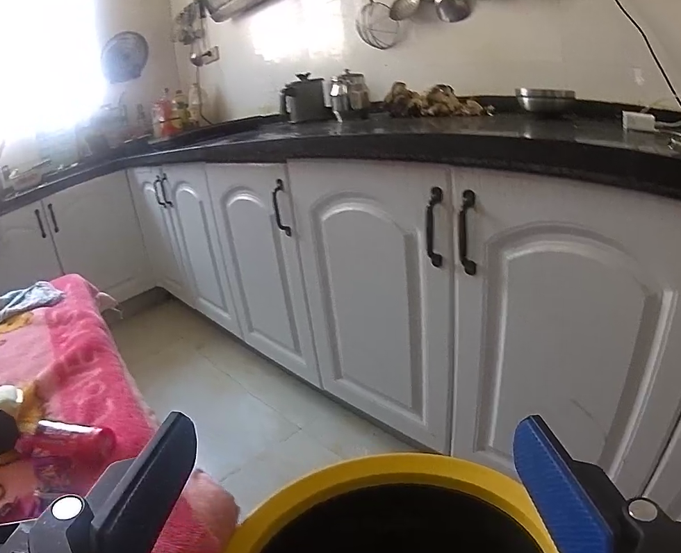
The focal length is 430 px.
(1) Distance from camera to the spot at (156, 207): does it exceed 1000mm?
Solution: Yes
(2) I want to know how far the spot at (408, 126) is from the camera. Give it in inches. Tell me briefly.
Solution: In camera coordinates, the spot at (408, 126) has a depth of 28.8in.
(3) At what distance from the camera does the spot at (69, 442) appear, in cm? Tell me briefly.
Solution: The spot at (69, 442) has a depth from the camera of 29.4cm.
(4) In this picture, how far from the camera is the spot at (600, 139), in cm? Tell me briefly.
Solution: The camera is separated from the spot at (600, 139) by 42.7cm.
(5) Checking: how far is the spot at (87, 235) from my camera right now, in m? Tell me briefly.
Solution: The distance between the lens and the spot at (87, 235) is 1.638m.
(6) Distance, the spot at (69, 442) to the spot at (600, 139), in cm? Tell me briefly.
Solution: The 3D distance between the spot at (69, 442) and the spot at (600, 139) comes to 64.4cm.
